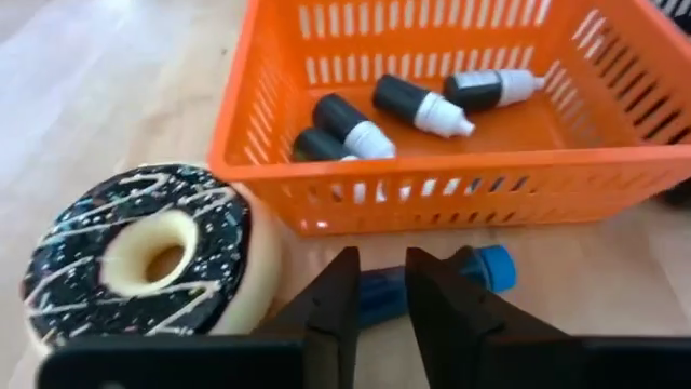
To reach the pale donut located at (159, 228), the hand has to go left.
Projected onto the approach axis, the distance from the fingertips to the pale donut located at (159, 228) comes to 0.5 in.
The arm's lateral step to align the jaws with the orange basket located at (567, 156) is 1.9 in to the right.
